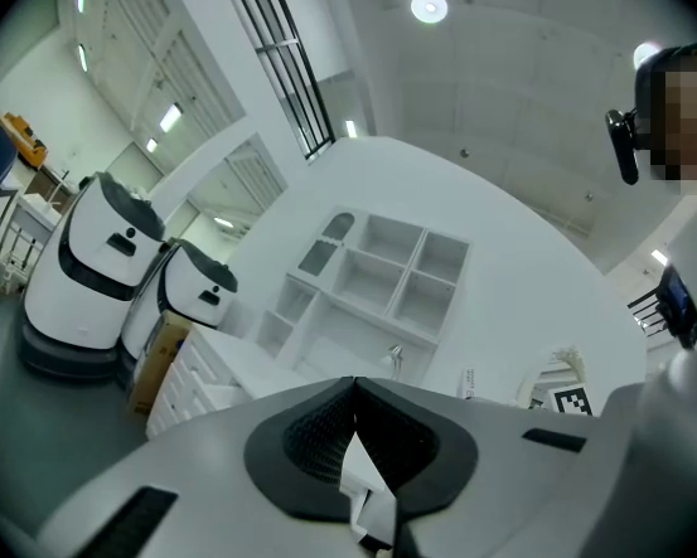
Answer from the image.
The distance from the camera to the spot at (429,119) is 137.8 inches.
The distance from the camera to the spot at (425,315) is 42.5 inches.
The distance from the camera to the spot at (473,301) is 41.5 inches.
The distance from the camera to the spot at (178,280) is 37.8 inches.
The distance from the camera to the spot at (435,268) is 47.1 inches.
The distance from the camera to the spot at (354,113) is 142.7 inches.
